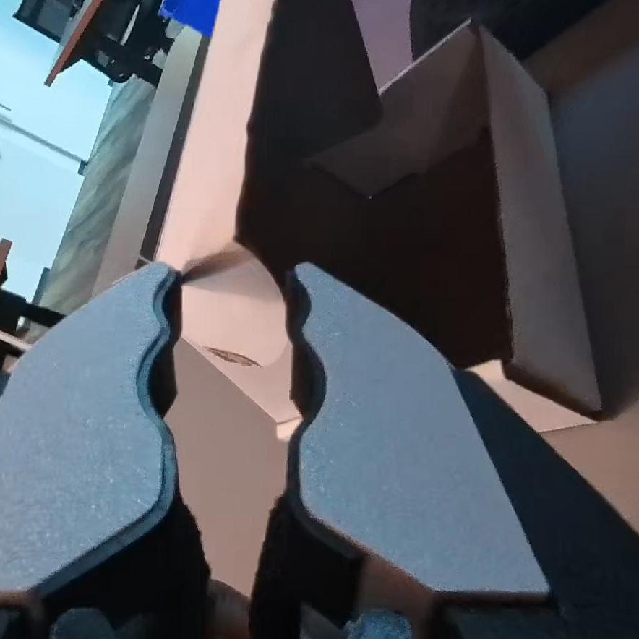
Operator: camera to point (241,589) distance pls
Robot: around 30.5 cm
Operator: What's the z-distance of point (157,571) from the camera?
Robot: around 7.1 cm
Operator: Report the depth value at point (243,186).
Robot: around 13.9 cm
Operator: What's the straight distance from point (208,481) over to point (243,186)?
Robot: around 26.9 cm
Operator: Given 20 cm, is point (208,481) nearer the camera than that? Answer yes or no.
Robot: no
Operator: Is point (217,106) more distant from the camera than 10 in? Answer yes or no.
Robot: no
